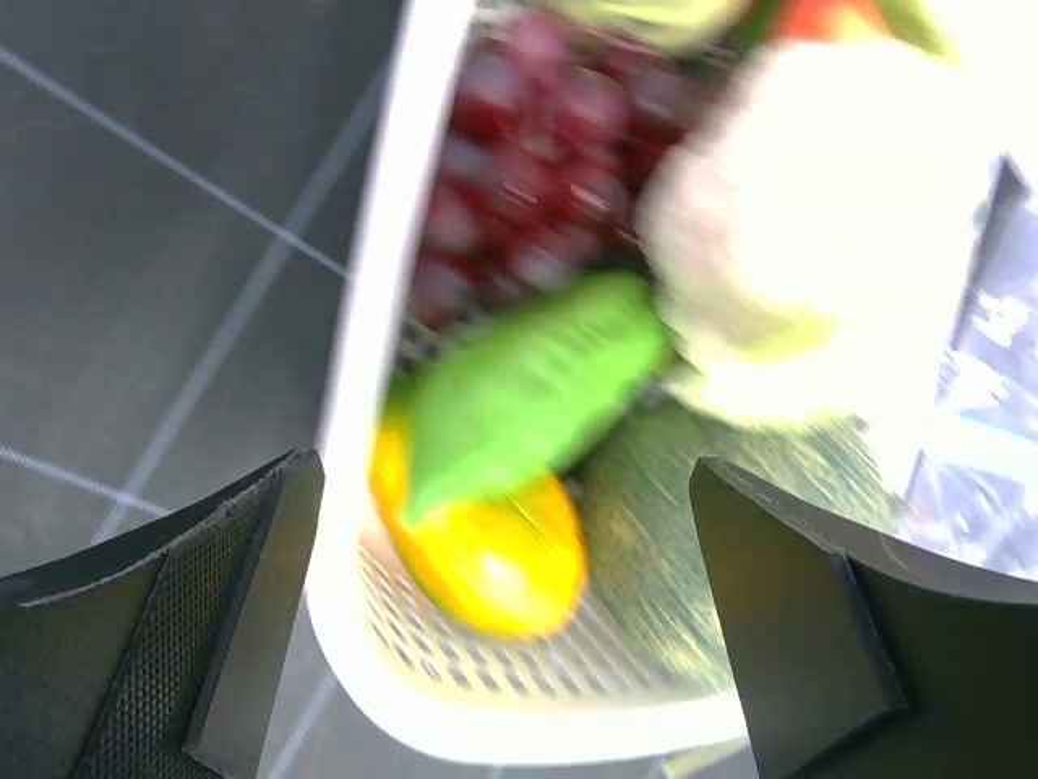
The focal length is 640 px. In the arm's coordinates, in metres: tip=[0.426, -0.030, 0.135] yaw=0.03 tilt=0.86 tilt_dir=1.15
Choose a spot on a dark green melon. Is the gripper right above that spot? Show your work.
Dark green melon: pixel (651, 585)
Spot straight below the gripper: (466, 450)
Error right in the image ≈ 0.066 m
Error up in the image ≈ -0.052 m
Image right, in the arm's axes = (cos(yaw), sin(yaw)) = (cos(0.03), sin(0.03)) = (1.000, 0.030)
Image up, in the arm's axes = (-sin(yaw), cos(yaw)) = (-0.030, 1.000)
Move = error right × image right + error up × image up = 0.066 × (1.000, 0.030) + (-0.052) × (-0.030, 1.000) = (0.068, -0.050) m
Goal = tip + move = (0.426, -0.030) + (0.068, -0.050) = (0.494, -0.080) m
Length of the move = √(0.068² + (-0.050)²) = 0.084 m
Lined up (within 0.02 m)? 0.084 ≥ 0.02, so no
